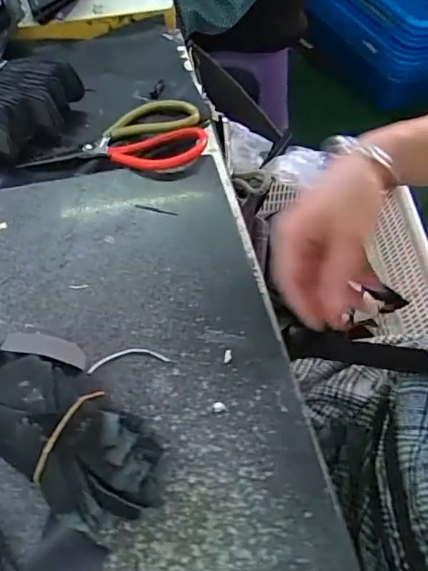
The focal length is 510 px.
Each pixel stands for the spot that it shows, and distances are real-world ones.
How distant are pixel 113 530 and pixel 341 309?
0.221m

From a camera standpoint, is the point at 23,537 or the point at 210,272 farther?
the point at 210,272

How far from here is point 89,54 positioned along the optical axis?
1.936ft

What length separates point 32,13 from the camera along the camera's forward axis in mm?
592

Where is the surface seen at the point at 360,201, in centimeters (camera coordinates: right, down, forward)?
(10.9, -6.3, 38.0)

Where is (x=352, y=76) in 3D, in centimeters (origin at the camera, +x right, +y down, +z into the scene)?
(48.1, -72.4, 172.6)

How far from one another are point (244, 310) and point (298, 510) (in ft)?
0.475

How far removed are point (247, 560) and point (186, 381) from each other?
117mm

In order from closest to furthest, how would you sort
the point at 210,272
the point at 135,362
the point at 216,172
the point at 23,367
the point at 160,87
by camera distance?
1. the point at 23,367
2. the point at 135,362
3. the point at 210,272
4. the point at 216,172
5. the point at 160,87

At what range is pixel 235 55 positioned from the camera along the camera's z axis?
1118mm

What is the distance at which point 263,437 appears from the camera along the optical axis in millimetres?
369

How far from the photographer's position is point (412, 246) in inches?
37.58

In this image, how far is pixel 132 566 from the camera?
32.8 cm

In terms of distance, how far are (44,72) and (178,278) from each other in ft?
0.874

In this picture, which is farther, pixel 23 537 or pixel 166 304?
pixel 166 304

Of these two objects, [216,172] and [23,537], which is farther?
[216,172]

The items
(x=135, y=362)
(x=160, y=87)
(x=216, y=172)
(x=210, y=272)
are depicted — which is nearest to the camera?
(x=135, y=362)

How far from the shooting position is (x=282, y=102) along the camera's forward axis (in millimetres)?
1305

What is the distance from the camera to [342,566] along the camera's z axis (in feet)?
1.100

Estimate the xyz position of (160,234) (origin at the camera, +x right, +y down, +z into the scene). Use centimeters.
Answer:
(-4.8, -4.6, 44.9)

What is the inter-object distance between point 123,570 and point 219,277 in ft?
0.718

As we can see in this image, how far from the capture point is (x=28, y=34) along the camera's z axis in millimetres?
608

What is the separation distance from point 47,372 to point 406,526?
289 mm
